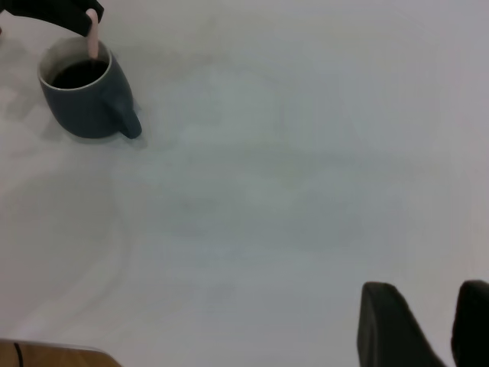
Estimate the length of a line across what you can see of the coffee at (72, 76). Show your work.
Physical size ≈ 6.8 cm
Edge pixels: (52, 85), (107, 63)
Size in pixels = √((107 - 52)² + (85 - 63)²) = 59 px
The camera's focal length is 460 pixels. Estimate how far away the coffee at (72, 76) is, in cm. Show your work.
Depth = focal length · physical size / size in pixels = 460 · 6.8 / 59 = 53.0 cm
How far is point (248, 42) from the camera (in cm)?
65.7
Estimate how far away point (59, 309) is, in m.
0.47
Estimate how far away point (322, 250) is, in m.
0.51
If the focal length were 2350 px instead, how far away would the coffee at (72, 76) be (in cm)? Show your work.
Depth = focal length · physical size / size in pixels = 2350 · 6.8 / 59 = 270.8 cm
